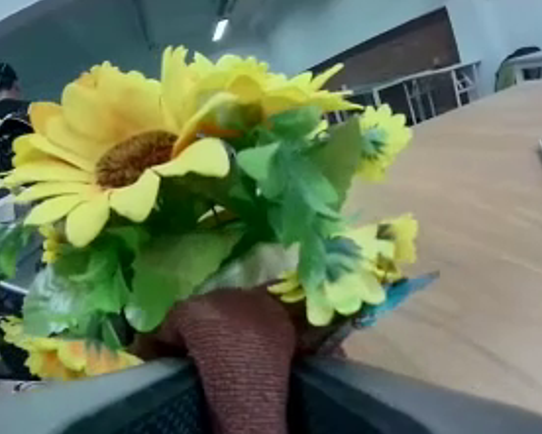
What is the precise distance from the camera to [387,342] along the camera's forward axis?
155 mm

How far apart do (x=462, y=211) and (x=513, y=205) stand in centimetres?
4.6

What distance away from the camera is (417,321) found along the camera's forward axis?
161 mm

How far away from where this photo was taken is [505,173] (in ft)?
0.91

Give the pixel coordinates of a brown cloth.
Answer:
(236,425)

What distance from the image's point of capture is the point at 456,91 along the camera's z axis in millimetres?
2552

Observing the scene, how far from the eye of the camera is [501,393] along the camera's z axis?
0.10 metres

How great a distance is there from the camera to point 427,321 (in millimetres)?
158

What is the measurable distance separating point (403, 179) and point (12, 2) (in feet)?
7.93

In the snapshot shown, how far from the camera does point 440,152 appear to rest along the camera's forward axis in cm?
41.0

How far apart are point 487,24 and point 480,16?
0.360 ft

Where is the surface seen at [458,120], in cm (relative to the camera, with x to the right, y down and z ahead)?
(38.7, -19.3, 53.9)

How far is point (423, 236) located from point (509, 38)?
340.8 cm

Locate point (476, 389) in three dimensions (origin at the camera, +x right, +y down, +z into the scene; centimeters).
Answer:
(9.3, 7.8, 11.0)

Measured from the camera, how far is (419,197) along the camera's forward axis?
0.30 meters

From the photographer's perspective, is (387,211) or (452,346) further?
(387,211)
